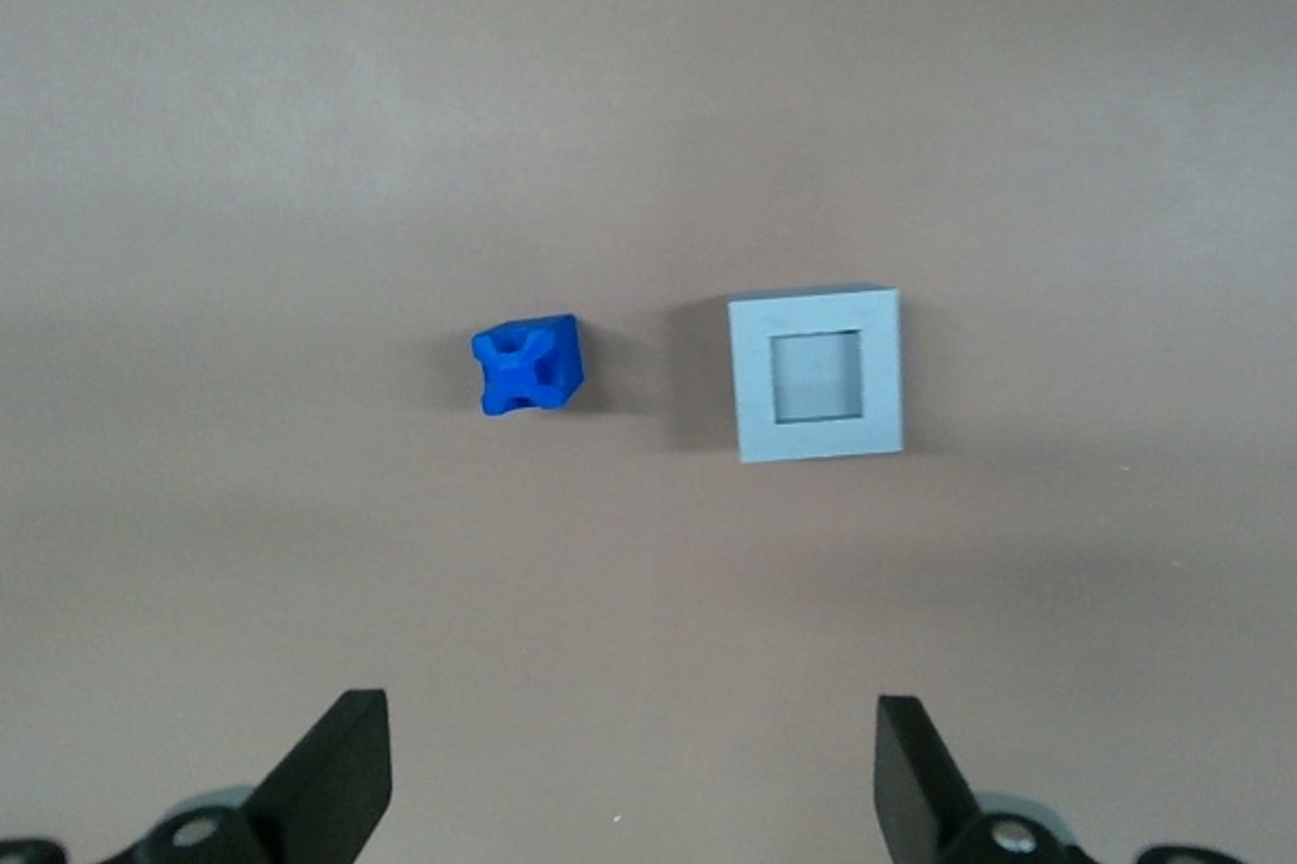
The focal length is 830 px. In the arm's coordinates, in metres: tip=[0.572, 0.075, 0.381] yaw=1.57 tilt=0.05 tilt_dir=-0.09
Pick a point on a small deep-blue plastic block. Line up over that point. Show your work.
Small deep-blue plastic block: at (533, 365)
Spot straight below the gripper: (689, 384)
Gap right in the image: about -0.082 m
Gap up in the image: about 0.024 m
Image right, in the arm's axes = (cos(yaw), sin(yaw)) = (cos(1.57), sin(1.57)) = (0.001, 1.000)
Image up, in the arm's axes = (-sin(yaw), cos(yaw)) = (-1.000, 0.001)
Move = gap right * image right + gap up * image up = -0.082 * (0.001, 1.000) + 0.024 * (-1.000, 0.001) = (-0.024, -0.082) m
Goal = tip + move = (0.572, 0.075) + (-0.024, -0.082) = (0.548, -0.007) m
Distance to move = sqrt((-0.024)^2 + (-0.082)^2) = 0.085 m
Lined up before the move (within 0.02 m)? 0.085 >= 0.02, so no
